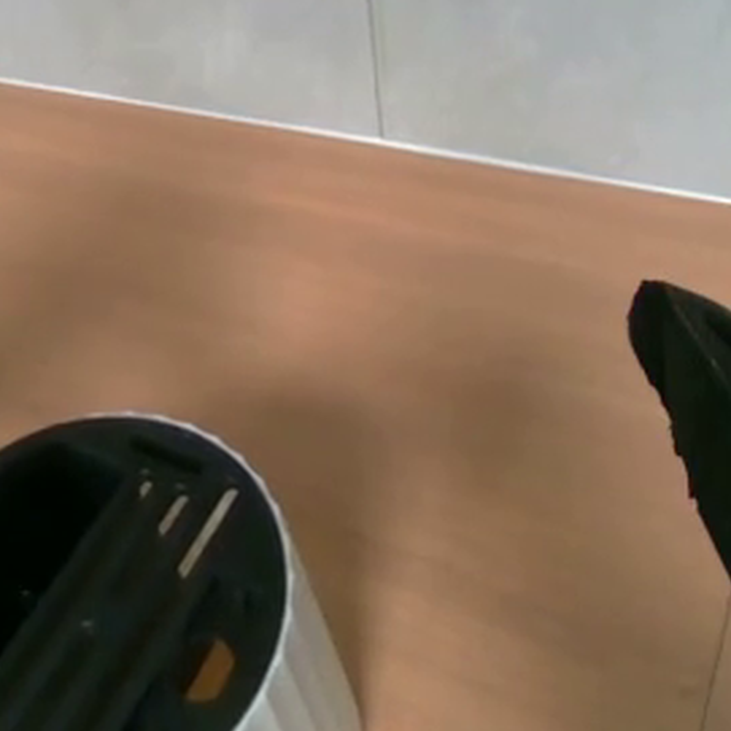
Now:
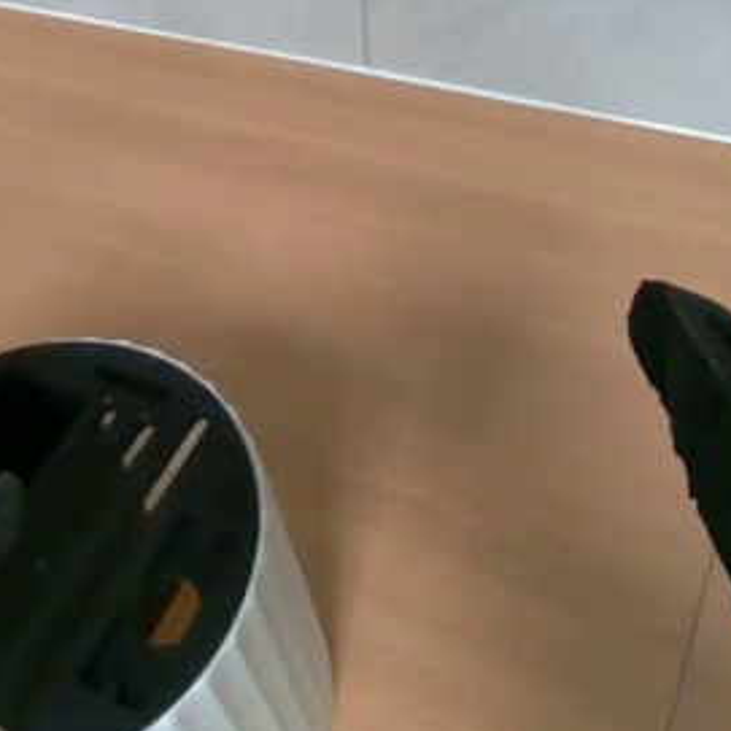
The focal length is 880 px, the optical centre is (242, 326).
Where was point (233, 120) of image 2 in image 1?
[255, 190]
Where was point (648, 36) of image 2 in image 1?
[650, 106]
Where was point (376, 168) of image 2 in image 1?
[393, 234]
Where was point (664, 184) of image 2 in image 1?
[673, 245]
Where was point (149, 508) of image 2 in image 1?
[184, 573]
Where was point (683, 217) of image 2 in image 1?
[692, 276]
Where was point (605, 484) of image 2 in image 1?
[623, 540]
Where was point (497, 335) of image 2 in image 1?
[514, 395]
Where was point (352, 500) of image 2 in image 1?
[376, 559]
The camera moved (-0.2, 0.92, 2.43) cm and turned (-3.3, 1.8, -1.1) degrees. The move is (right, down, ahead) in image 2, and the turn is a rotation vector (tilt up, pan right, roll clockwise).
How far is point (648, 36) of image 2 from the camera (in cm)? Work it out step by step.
Match in image 1: (650, 106)
Lens distortion: small
Corrected for the turn = (650, 106) rotated by (3.3, -1.8, 1.1) degrees = (628, 63)
Shift in y = 63 - 36 = 27 px
Pixels from centre = 63 - 326 = -263 px
Depth = (focal length × move down - pixels from centre × move ahead) / shift = (880 × 0.92 - (-263) × 2.43) / 27 = (809.6 - (-639.09)) / 27 = 1448.69 / 27 = 53.7 cm
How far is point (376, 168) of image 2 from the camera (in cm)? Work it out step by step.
Match in image 1: (393, 234)
Lens distortion: small
Corrected for the turn = (393, 234) rotated by (3.3, -1.8, 1.1) degrees = (368, 186)
Shift in y = 186 - 168 = 18 px
Pixels from centre = 186 - 326 = -140 px
Depth = (focal length × move down - pixels from centre × move ahead) / shift = (880 × 0.92 - (-140) × 2.43) / 18 = (809.6 - (-340.2)) / 18 = 1149.8 / 18 = 63.9 cm
